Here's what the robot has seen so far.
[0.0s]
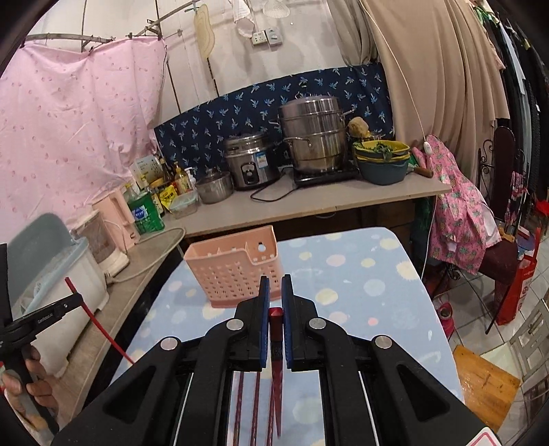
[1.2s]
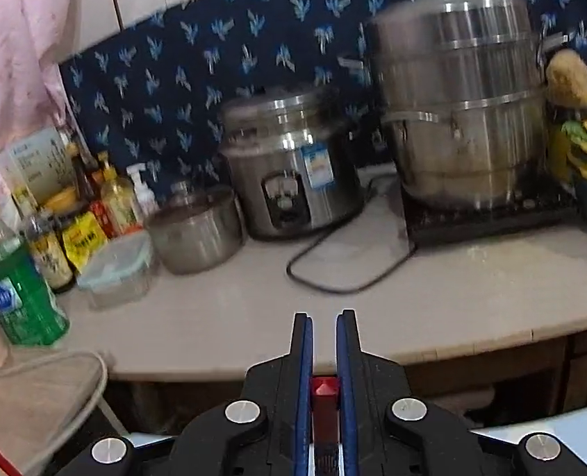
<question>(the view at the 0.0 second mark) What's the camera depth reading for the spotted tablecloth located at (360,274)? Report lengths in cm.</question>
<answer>43.5</answer>
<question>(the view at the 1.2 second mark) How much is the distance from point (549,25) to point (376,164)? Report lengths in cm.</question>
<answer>53.2</answer>
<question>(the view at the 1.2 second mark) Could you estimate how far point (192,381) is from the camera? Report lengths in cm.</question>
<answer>54.4</answer>
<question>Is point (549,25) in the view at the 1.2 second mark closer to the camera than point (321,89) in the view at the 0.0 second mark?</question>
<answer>yes</answer>
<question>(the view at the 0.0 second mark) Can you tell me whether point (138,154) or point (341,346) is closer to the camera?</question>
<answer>point (341,346)</answer>
